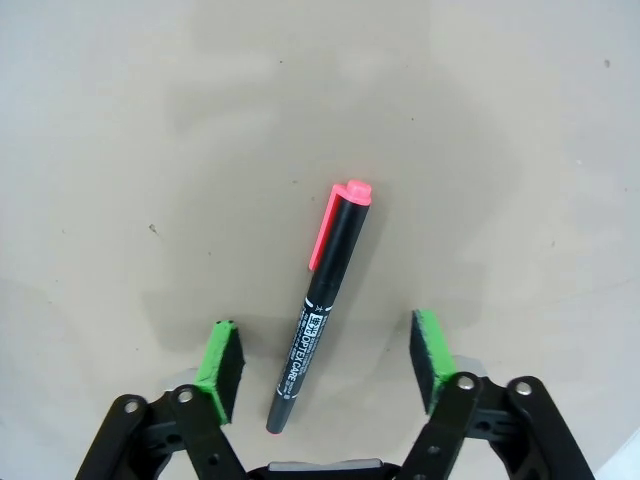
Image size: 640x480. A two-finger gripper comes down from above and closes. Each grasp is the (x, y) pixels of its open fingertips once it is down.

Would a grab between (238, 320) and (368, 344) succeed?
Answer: Yes

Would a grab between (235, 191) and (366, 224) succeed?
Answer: No

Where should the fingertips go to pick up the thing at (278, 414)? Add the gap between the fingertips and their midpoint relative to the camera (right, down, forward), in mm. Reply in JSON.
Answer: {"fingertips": [[266, 326], [342, 340]], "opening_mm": 32, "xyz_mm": [-7, 36, 147]}

